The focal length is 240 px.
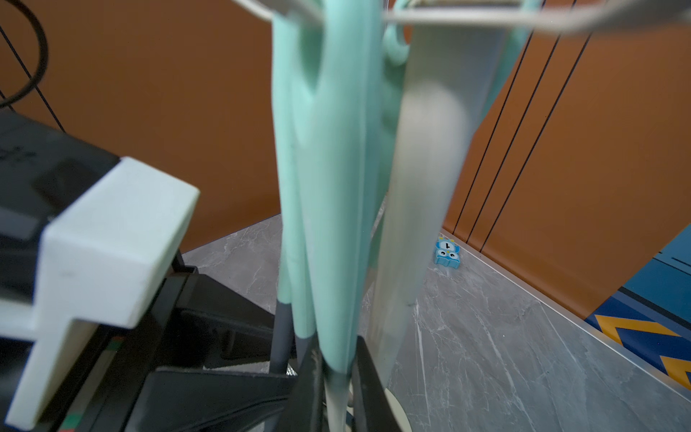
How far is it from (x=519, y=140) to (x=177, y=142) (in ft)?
2.159

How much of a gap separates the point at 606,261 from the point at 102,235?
0.623 m

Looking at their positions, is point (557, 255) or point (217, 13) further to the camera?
point (557, 255)

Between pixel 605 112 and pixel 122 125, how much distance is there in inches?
30.31

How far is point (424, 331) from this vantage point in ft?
1.355

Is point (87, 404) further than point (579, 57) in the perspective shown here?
No

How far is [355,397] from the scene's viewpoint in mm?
71

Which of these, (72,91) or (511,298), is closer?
(72,91)

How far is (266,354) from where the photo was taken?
134 mm

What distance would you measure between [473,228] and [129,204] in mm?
655

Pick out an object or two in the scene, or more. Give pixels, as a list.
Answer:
- spatula (336, 243)

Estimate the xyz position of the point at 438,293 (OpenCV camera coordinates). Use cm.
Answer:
(19.6, 15.0, 47.1)

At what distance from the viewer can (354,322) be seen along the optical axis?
0.077 meters

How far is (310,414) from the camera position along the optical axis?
60 millimetres

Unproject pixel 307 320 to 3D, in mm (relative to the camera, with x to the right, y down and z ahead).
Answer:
(-13, 42, 100)

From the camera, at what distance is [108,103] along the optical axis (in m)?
0.391

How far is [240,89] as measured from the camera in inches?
19.63

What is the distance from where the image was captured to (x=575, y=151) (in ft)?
1.310
